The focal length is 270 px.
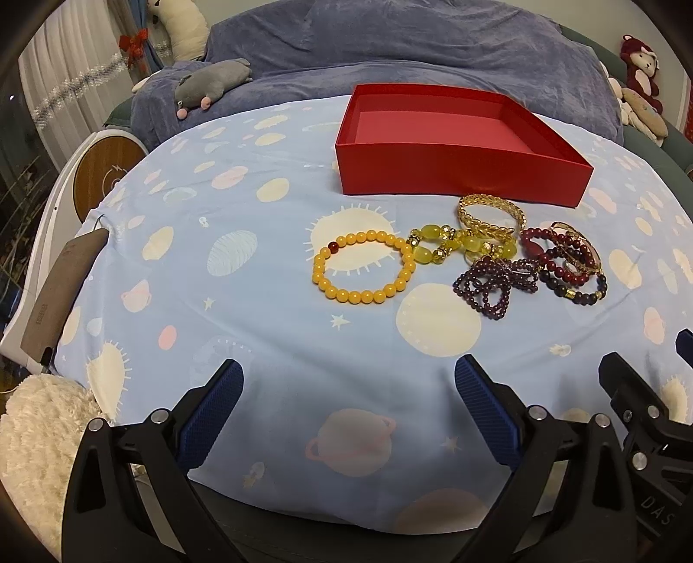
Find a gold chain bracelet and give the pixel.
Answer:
(470, 217)

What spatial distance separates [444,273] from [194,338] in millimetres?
170

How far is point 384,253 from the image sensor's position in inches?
7.07

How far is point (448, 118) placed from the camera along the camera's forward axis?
1.062 feet

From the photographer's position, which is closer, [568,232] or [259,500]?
[259,500]

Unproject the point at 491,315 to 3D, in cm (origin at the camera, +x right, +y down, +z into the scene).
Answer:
(8.5, 2.0, 14.0)

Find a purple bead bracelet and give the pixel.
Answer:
(485,299)

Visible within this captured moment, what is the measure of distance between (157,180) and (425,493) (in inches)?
19.49

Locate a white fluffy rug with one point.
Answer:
[35,438]

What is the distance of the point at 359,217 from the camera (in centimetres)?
20.3

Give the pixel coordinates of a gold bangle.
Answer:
(594, 254)

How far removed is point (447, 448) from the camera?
102 millimetres

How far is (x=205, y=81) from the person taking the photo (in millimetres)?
769

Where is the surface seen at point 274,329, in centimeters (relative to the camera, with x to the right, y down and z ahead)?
(-4.3, 2.9, 15.3)

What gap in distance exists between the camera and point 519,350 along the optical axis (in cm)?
12.6

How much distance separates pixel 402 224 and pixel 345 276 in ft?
0.20

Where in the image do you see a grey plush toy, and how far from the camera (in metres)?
[208, 85], 0.778 metres

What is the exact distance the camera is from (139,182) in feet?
1.15

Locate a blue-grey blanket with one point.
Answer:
[433, 43]

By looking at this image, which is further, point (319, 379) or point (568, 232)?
point (568, 232)

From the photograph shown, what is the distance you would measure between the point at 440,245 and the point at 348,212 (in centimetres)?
7.7

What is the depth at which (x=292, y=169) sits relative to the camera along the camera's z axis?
0.861ft

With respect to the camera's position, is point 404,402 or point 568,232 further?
point 568,232
